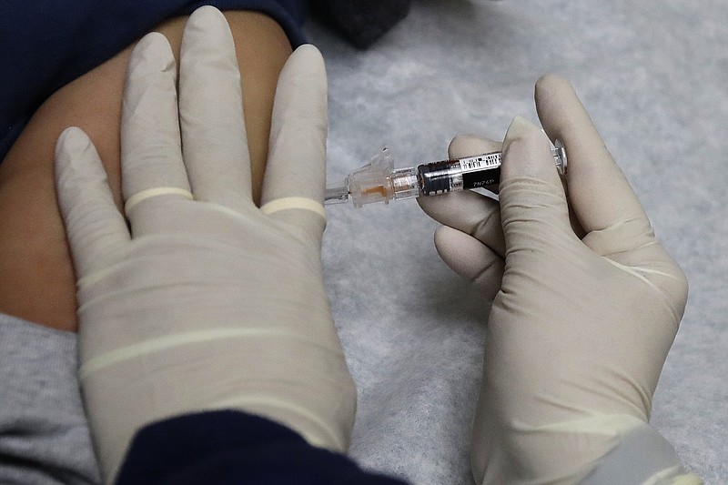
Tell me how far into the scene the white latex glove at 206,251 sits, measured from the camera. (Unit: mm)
Approximately 385 mm
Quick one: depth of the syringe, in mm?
Approximately 441 mm
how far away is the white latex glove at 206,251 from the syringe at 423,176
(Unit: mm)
Approximately 107 mm
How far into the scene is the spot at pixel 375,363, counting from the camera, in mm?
Approximately 481 mm
